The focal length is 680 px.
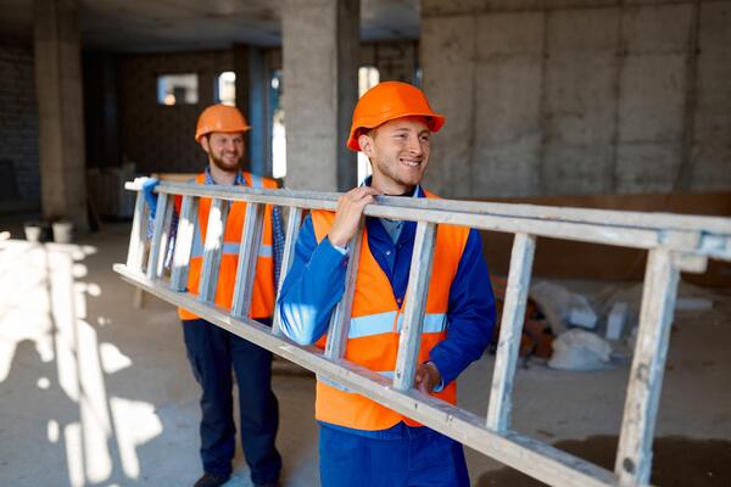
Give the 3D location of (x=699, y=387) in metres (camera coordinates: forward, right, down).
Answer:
(5.75, 2.83, 1.22)

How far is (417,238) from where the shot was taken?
1.94 m

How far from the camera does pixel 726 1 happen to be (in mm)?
9320

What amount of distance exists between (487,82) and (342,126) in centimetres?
332

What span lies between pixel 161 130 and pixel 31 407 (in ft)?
65.2

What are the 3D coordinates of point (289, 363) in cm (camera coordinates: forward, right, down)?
(588, -66, 104)

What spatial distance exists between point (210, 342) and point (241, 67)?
60.2 feet

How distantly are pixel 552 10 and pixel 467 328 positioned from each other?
8.55 metres

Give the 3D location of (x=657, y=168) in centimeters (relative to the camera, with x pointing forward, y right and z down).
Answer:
(981, 421, -108)

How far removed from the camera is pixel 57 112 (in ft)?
46.1

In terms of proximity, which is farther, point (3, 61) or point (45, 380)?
point (3, 61)

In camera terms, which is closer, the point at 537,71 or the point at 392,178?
the point at 392,178

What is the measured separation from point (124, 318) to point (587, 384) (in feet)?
16.6

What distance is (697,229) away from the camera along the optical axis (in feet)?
4.07

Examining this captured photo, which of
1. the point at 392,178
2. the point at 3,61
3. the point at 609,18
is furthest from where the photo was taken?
the point at 3,61

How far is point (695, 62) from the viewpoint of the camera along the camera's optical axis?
9.52 metres

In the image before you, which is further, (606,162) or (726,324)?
(606,162)

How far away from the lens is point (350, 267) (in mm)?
2217

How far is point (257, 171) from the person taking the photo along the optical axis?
21.5 metres

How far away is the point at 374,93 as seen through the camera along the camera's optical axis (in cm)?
235

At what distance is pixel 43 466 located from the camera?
421cm

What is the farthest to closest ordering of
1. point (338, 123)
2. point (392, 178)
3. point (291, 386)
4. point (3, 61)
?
point (3, 61) → point (338, 123) → point (291, 386) → point (392, 178)

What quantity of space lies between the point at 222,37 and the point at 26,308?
13565 mm
